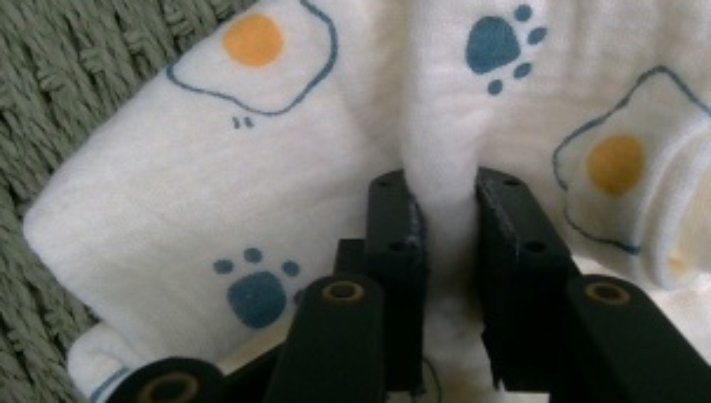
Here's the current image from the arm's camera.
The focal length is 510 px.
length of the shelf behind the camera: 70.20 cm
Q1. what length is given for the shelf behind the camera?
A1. the shelf's length is given as 70.20 cm.

Q2. Roughly how far is the printed cloth located at column 512, row 76 from the spot at pixel column 50, row 228 in the actual scene?
A2. 8.8 centimeters

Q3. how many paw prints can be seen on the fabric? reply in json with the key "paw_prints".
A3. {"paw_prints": 2}

Q4. need distance the spot at pixel column 144, row 244 to the spot at pixel column 456, row 315
A4. 6.0 centimeters

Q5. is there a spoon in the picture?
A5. no, there isn't

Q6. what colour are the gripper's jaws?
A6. they're black.

